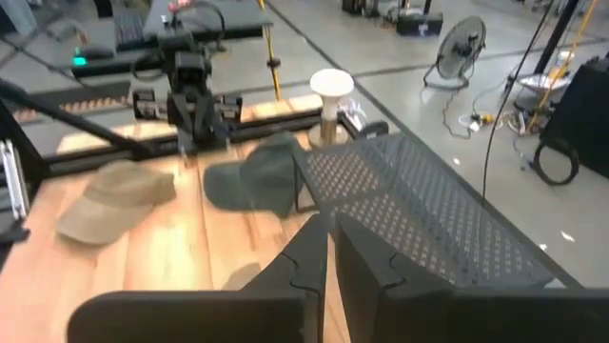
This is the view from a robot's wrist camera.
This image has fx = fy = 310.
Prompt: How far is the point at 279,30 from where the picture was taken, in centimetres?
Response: 386.5 cm

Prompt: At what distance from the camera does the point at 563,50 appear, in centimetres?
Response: 300.1 cm

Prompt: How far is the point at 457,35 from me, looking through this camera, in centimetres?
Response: 263.2 cm

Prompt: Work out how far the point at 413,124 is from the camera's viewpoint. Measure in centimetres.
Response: 220.3 cm

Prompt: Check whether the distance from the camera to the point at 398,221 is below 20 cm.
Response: No

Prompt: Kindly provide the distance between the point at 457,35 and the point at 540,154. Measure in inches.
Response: 49.8 in

